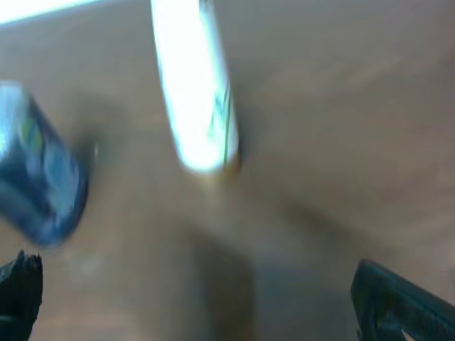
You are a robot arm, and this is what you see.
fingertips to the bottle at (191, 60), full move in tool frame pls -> left 0.3 centimetres, then up 5.3 centimetres, then forward 11.0 centimetres
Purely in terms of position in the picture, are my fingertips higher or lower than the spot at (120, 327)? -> higher
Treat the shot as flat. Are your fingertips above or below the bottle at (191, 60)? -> below
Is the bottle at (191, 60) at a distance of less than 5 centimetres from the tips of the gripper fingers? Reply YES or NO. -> NO
